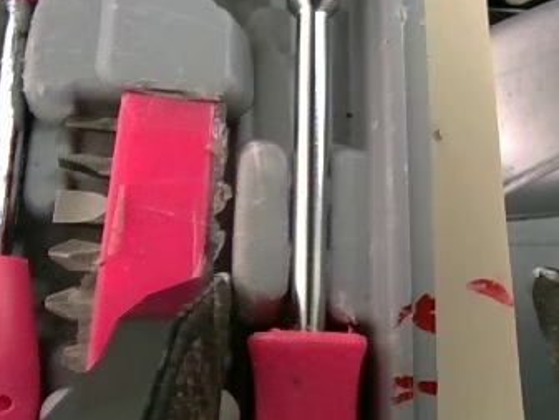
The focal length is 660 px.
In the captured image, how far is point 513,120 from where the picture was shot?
0.906 ft

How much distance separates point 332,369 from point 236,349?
1.7 cm

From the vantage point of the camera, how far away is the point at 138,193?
0.105 m

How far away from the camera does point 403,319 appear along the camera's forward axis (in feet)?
0.337

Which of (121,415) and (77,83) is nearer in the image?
(121,415)

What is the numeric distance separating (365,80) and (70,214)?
5.7 centimetres

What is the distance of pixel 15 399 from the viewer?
95 millimetres

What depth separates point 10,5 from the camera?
0.113 metres

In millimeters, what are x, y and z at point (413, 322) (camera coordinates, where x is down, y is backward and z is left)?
(18, -102, -21)

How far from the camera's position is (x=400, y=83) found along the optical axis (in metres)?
0.116

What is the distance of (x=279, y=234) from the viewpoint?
11.0cm

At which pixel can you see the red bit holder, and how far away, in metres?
(163, 208), 0.105 metres

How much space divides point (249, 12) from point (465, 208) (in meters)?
0.057

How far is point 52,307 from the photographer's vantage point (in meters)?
0.102

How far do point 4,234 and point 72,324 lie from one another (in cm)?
1.7

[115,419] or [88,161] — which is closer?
[115,419]

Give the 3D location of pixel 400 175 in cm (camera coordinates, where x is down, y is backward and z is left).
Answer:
(-0.6, -11.1, -2.1)

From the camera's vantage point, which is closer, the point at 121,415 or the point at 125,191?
the point at 121,415
